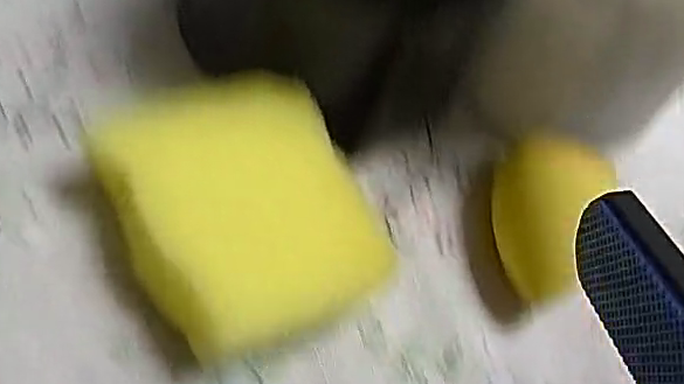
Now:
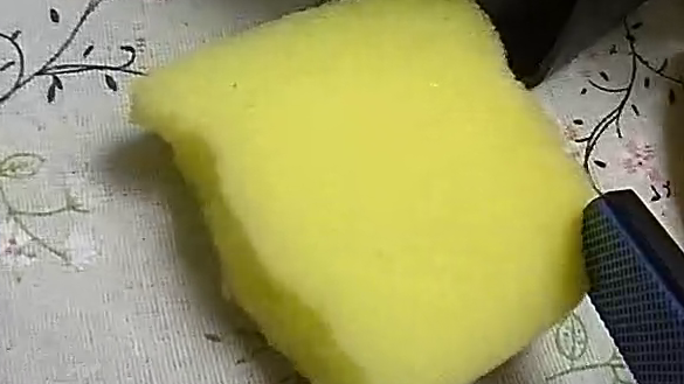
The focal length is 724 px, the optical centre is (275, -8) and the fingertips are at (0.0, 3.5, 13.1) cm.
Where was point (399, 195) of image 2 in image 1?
[250, 212]
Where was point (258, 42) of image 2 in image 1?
[166, 112]
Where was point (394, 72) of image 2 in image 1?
[256, 139]
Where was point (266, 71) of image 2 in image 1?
[170, 131]
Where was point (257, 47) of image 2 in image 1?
[165, 115]
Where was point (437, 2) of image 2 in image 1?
[285, 93]
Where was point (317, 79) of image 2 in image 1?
[205, 140]
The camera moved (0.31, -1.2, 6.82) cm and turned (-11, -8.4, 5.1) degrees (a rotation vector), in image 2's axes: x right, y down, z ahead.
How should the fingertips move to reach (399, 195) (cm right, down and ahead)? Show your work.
In image 1: (250, 212)
Lens distortion: small
Corrected for the turn = (250, 212) rotated by (11, 8.4, -5.1) degrees = (369, 64)
Parallax in y = 64 - 195 = -131 px
Pixels from centre = 64 - (-8) = 72 px
Depth = (focal length × move down - pixels from centre × move ahead) / parallax = (724 × (-1.2) - 72 × 6.82) / (-131) = (-868.8 - 491.04) / (-131) = -1359.84 / (-131) = 10.4 cm
Right of the camera = (x - centre x) × depth / focal length = (399 - 275) × 10.4 / 724 = 1.8 cm
Down from the camera = (y - centre y) × depth / focal length = (195 - (-8)) × 10.4 / 724 = 2.9 cm
From the fingertips = (right, down, depth) - fingertips = (1.8, 2.9, 10.4) - (0.0, 3.5, 13.1) = (1.8, -0.6, -2.7) cm
Would closing now pinch that exact spot? maybe
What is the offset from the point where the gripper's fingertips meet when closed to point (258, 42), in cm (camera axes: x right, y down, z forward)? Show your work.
In image 1: (166, 112)
Lens distortion: small
Corrected for the turn = (166, 112) rotated by (11, 8.4, -5.1) degrees = (279, -24)
Parallax in y = -24 - 42 = -66 px
Pixels from centre = -24 - (-8) = -16 px
Depth = (focal length × move down - pixels from centre × move ahead) / parallax = (724 × (-1.2) - (-16) × 6.82) / (-66) = (-868.8 - (-109.12)) / (-66) = -759.68 / (-66) = 11.5 cm
Right of the camera = (x - centre x) × depth / focal length = (258 - 275) × 11.5 / 724 = -0.3 cm
Down from the camera = (y - centre y) × depth / focal length = (42 - (-8)) × 11.5 / 724 = 0.8 cm
From the fingertips = (right, down, depth) - fingertips = (-0.3, 0.8, 11.5) - (0.0, 3.5, 13.1) = (-0.3, -2.7, -1.6) cm
Would closing now pinch that exact spot? no
